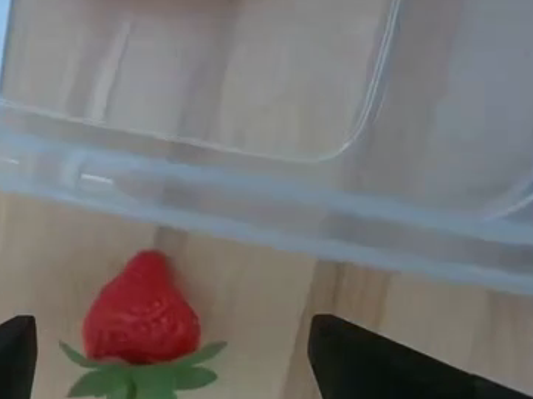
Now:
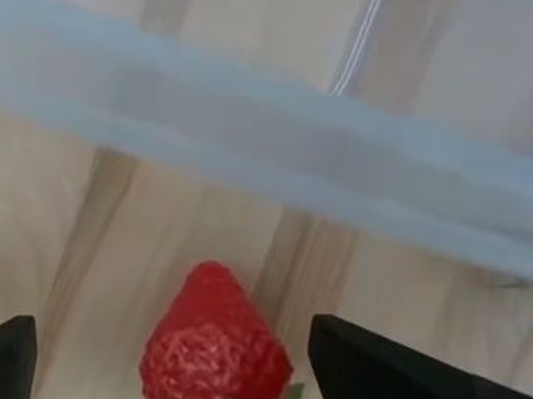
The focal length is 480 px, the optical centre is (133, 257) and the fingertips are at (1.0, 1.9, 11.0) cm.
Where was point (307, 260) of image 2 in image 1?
[348, 288]
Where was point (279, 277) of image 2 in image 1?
[326, 299]
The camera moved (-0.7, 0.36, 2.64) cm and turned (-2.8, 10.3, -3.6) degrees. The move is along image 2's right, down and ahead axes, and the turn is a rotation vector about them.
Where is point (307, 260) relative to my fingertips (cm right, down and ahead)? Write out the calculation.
Match in image 1: (348, 288)
Lens distortion: small
With the camera's turn undone = (348, 288) rotated by (2.8, -10.3, 3.6) degrees = (249, 273)
Disparity in x = 249 - 307 = -58 px
Pixels from centre = 249 - 133 = 116 px
Depth = (focal length * move right - pixels from centre * move ahead) / disparity = (480 * (-0.7) - 116 * 2.64) / (-58) = (-336 - 306.24) / (-58) = -642.24 / (-58) = 11.1 cm
Right of the camera = (x - centre x) * depth / focal length = (307 - 133) * 11.1 / 480 = 4.0 cm
Down from the camera = (y - centre y) * depth / focal length = (260 - 257) * 11.1 / 480 = 0.1 cm
From the fingertips = (right, down, depth) - fingertips = (4.0, 0.1, 11.1) - (1.0, 1.9, 11.0) = (3.0, -1.8, 0.1) cm
Would the fingertips close on that exact spot? maybe
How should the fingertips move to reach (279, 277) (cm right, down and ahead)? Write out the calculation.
Match in image 1: (326, 299)
Lens distortion: small
With the camera's turn undone = (326, 299) rotated by (2.8, -10.3, 3.6) degrees = (229, 283)
Disparity in x = 229 - 279 = -50 px
Pixels from centre = 229 - 133 = 96 px
Depth = (focal length * move right - pixels from centre * move ahead) / disparity = (480 * (-0.7) - 96 * 2.64) / (-50) = (-336 - 253.44) / (-50) = -589.44 / (-50) = 11.8 cm
Right of the camera = (x - centre x) * depth / focal length = (279 - 133) * 11.8 / 480 = 3.6 cm
Down from the camera = (y - centre y) * depth / focal length = (277 - 257) * 11.8 / 480 = 0.5 cm
From the fingertips = (right, down, depth) - fingertips = (3.6, 0.5, 11.8) - (1.0, 1.9, 11.0) = (2.6, -1.4, 0.8) cm
Would the fingertips close on that exact spot? maybe
